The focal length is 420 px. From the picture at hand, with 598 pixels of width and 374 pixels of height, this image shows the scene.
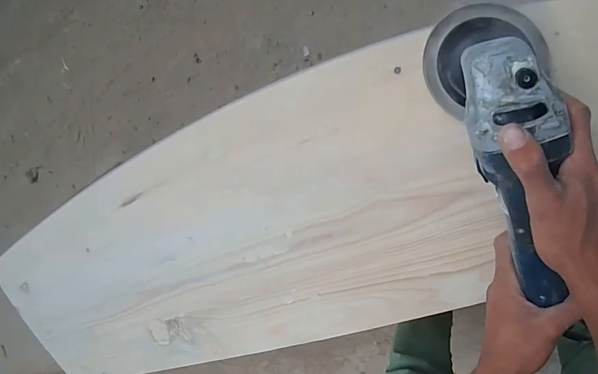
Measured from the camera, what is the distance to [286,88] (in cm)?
41.4

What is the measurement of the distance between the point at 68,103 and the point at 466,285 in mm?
1095

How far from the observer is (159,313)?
56.3 centimetres

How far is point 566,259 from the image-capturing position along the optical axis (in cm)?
23.6

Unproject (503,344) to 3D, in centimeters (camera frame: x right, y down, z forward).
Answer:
(16.6, 12.8, 30.0)

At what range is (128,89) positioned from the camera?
0.967m

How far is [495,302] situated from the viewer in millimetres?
326

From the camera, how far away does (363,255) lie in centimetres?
44.4

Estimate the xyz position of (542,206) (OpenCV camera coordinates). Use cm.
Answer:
(15.3, 0.8, 23.6)

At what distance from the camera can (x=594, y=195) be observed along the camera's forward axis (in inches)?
9.13

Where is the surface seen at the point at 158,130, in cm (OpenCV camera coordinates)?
(-34.7, -14.7, 99.2)

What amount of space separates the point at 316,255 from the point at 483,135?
0.250 metres

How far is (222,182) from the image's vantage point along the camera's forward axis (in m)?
0.457

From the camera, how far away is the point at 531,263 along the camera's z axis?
29.2 cm
